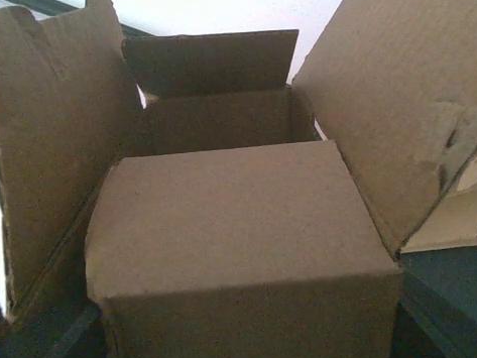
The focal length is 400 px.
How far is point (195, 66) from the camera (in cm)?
15.3
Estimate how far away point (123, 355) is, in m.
0.07
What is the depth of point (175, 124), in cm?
16.2
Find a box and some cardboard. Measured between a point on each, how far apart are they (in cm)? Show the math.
Box: at (455, 15), depth ≈ 7.5 cm
Cardboard: at (246, 262), depth ≈ 7.0 cm
Difference in the image plane ≈ 6.1 cm
Depth difference = 7.5 - 7.0 = 0.5 cm
Total distance = √(difference in the image plane² + depth difference²) = √(6.1² + 0.5²) = 6.1 cm
